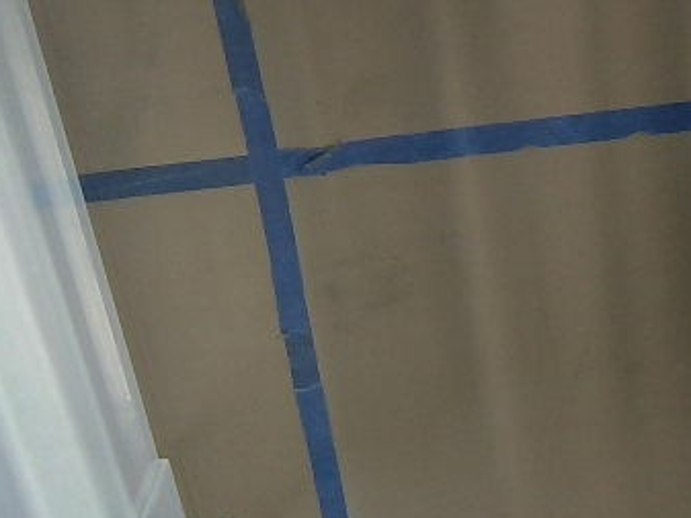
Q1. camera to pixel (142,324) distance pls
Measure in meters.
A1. Close to 0.345 meters.

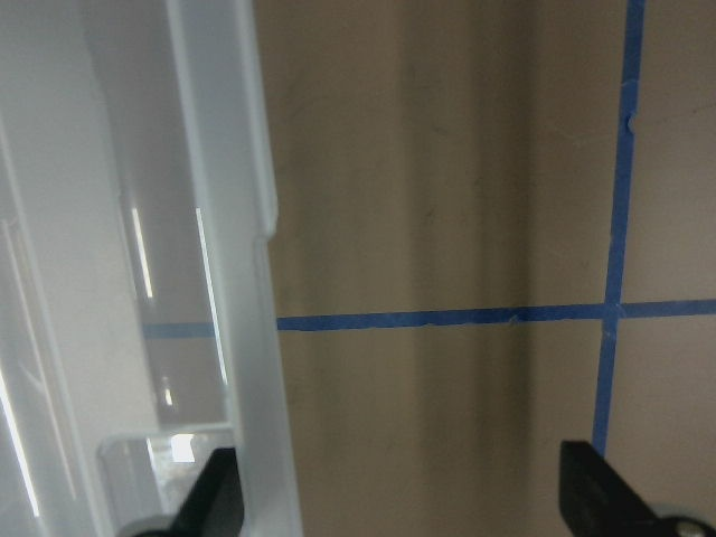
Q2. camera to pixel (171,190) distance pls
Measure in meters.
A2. Close to 0.302 meters.

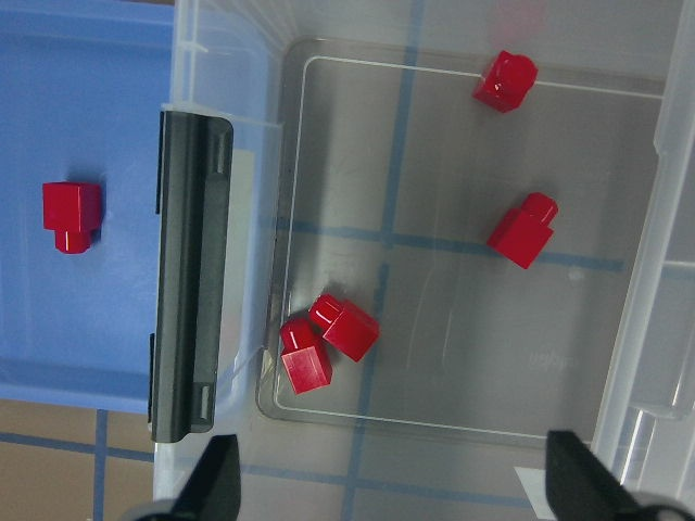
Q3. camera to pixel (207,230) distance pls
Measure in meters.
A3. Close to 0.270 meters.

